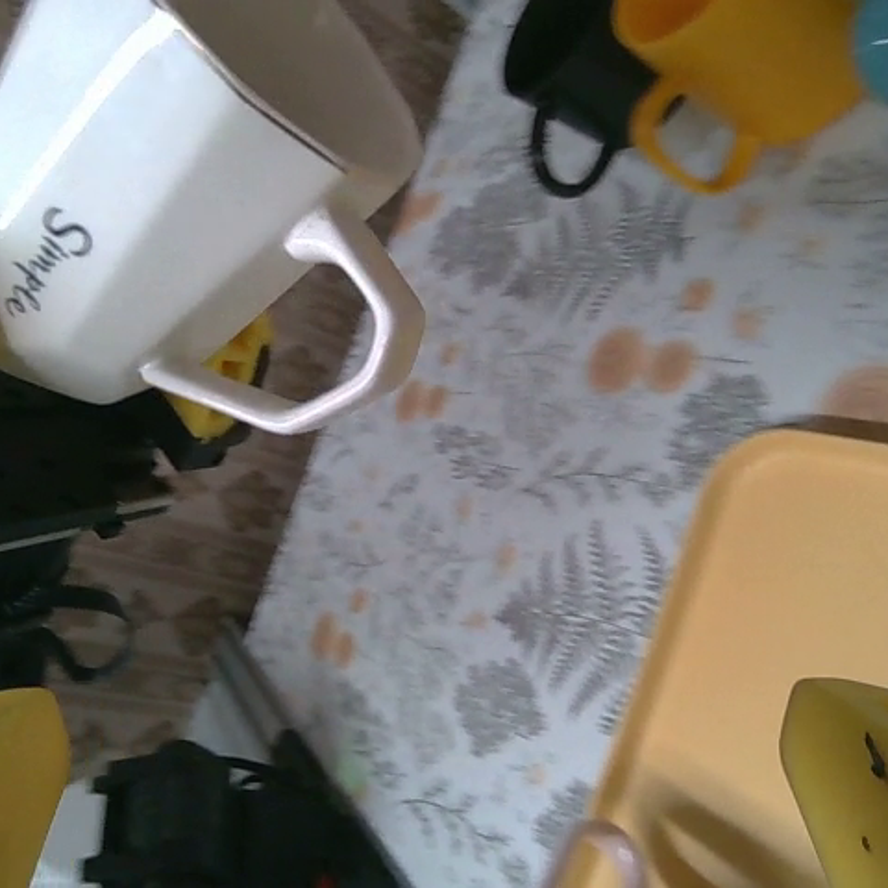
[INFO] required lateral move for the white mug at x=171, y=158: left
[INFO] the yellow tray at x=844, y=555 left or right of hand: right
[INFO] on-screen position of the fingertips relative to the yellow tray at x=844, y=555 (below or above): below
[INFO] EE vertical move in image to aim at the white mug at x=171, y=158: up
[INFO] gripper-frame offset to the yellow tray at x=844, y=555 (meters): right by 0.16, down by 0.08, forward by 0.15
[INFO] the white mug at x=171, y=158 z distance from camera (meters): 0.13
